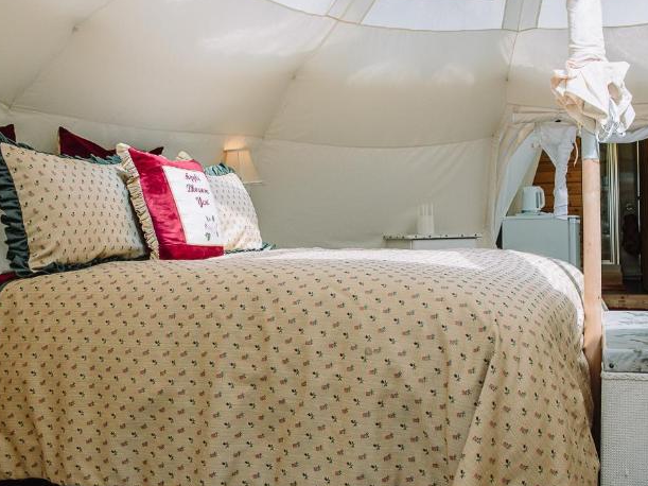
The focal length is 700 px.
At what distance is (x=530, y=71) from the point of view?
4.55 metres

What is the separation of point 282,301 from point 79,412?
625 mm

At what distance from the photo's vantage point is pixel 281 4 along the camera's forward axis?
3696 millimetres

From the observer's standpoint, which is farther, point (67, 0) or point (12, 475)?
point (67, 0)

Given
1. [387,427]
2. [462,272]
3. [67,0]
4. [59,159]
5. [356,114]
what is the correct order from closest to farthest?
[387,427] → [462,272] → [59,159] → [67,0] → [356,114]

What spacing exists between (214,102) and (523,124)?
221 cm

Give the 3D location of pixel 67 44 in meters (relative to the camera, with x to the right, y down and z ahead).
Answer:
(-1.11, -0.87, 3.08)

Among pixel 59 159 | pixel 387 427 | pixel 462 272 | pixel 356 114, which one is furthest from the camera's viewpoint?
pixel 356 114

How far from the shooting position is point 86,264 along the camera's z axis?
221cm

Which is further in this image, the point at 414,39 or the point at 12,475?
the point at 414,39

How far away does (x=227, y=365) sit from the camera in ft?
5.53

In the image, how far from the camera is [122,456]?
1.80m

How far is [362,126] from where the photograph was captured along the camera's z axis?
4724mm

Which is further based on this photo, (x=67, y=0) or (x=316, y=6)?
(x=316, y=6)

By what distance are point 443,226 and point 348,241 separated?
741 mm

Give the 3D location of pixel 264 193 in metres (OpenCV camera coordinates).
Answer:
(-0.39, -0.33, 4.62)

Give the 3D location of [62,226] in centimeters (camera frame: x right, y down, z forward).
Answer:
(-79, -5, 214)

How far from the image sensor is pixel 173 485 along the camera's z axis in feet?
5.71

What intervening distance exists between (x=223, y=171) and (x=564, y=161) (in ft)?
9.17

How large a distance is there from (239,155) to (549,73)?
2.12 meters

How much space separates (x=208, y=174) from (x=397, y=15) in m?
1.67

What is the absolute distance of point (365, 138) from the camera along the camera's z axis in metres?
4.80

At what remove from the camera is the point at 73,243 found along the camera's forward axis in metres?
2.15
